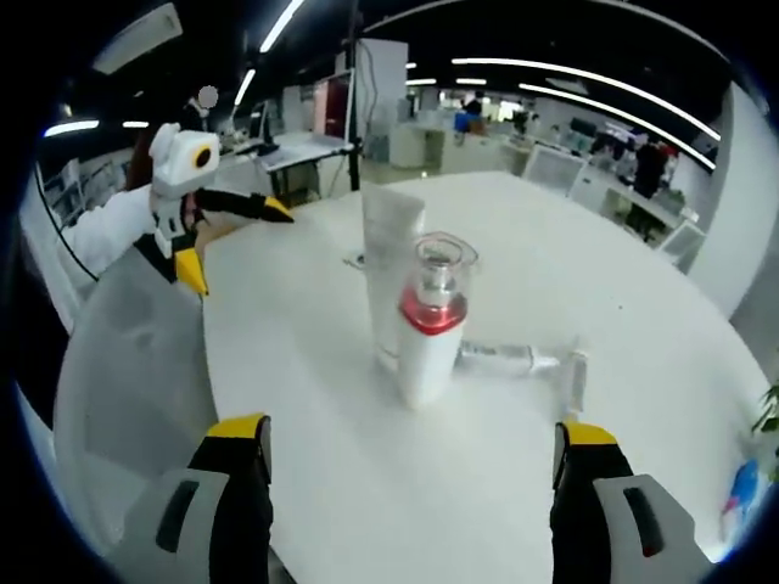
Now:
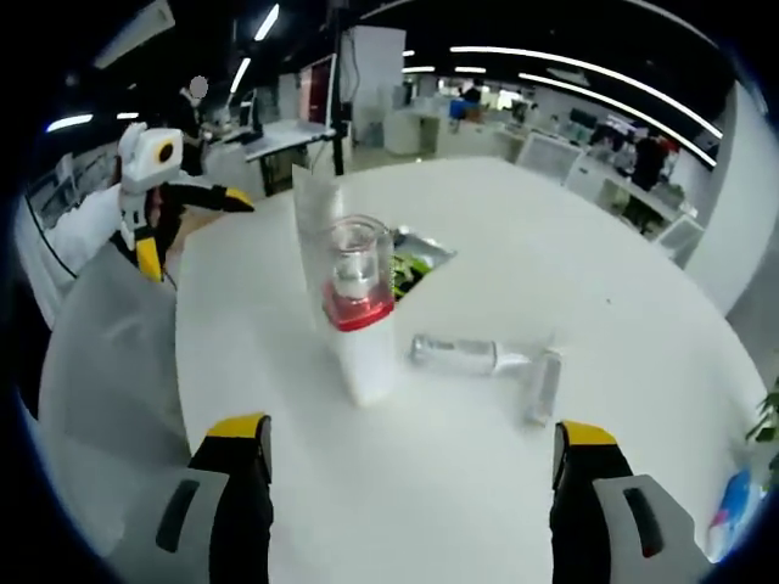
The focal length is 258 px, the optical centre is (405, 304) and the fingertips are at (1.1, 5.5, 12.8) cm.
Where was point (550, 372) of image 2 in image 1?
[578, 372]
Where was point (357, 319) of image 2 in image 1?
[437, 325]
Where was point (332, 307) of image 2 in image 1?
[415, 313]
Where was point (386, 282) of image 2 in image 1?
[460, 293]
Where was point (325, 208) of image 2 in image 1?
[407, 222]
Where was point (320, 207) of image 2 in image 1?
[399, 221]
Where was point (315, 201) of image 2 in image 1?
[391, 214]
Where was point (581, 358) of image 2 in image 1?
[600, 361]
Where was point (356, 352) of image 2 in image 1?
[426, 356]
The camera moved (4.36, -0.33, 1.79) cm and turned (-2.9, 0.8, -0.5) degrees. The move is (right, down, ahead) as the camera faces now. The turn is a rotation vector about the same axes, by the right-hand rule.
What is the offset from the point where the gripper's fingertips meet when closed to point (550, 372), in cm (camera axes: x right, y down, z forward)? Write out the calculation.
In image 1: (578, 372)
Lens distortion: too large to triangulate
Estimated depth ≈ 22.2 cm
Right of the camera ≈ 14.5 cm
Down from the camera ≈ 6.8 cm
From the fingertips = (right, down, depth) - fingertips = (14.5, 6.8, 22.2) - (1.1, 5.5, 12.8) = (13.4, 1.3, 9.4) cm
Between the fingers? no
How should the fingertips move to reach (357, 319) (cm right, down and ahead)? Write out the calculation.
In image 1: (437, 325)
Lens distortion: small
Without the rotation = (437, 325) rotated by (2.9, -0.8, 0.5) degrees = (433, 312)
Parallax in x = 433 - 357 = 76 px
Pixels from centre = 433 - 405 = 28 px
Depth = (focal length · move right - pixels from centre · move ahead) / parallax = (258 · 4.36 - 28 · 1.79) / 76 = (1124.88 - 50.12) / 76 = 1074.76 / 76 = 14.1 cm
Right of the camera = (x - centre x) · depth / focal length = (357 - 405) · 14.1 / 258 = -2.6 cm
Down from the camera = (y - centre y) · depth / focal length = (319 - 304) · 14.1 / 258 = 0.8 cm
From the fingertips = (right, down, depth) - fingertips = (-2.6, 0.8, 14.1) - (1.1, 5.5, 12.8) = (-3.7, -4.7, 1.3) cm
Between the fingers? no
